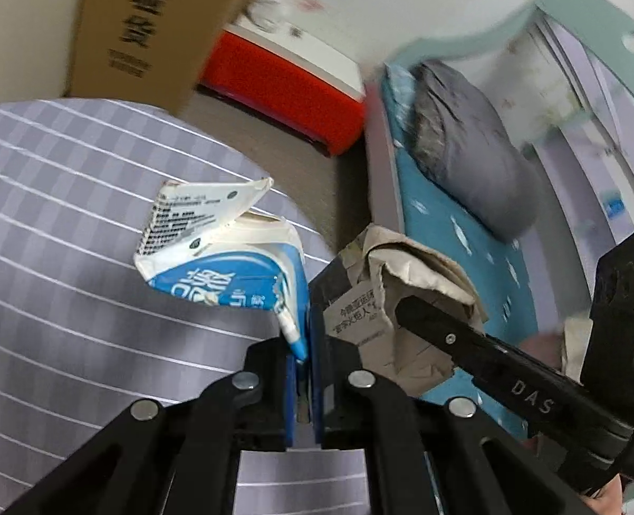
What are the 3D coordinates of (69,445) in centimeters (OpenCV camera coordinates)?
(-17.3, 14.1, 15.2)

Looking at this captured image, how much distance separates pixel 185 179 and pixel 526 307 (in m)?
1.765

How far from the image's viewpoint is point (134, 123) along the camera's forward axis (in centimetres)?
27.6

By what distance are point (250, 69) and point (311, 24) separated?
17.83 inches

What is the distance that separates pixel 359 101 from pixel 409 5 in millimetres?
570

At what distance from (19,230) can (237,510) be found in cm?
29.0

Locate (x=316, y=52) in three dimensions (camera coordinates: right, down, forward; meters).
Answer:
(0.008, -0.904, 1.234)

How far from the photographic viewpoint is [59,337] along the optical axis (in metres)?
0.178

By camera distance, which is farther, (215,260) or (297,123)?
(297,123)

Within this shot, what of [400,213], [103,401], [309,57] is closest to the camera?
[103,401]

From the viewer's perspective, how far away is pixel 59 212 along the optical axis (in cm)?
20.5

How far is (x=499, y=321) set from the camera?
3.959ft

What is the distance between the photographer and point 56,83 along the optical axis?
691 millimetres

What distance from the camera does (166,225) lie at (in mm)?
85

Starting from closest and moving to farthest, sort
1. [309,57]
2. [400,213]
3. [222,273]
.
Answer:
[222,273] < [400,213] < [309,57]

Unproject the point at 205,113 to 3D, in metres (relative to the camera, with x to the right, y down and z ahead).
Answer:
(-0.475, -0.618, 1.240)

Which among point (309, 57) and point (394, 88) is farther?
point (394, 88)

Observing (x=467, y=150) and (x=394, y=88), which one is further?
(x=394, y=88)

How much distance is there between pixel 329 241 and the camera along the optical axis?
1.394 metres

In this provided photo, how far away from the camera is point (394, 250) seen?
172 millimetres

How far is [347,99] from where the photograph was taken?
1279 millimetres

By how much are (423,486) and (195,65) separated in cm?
103.6

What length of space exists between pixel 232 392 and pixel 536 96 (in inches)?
85.82
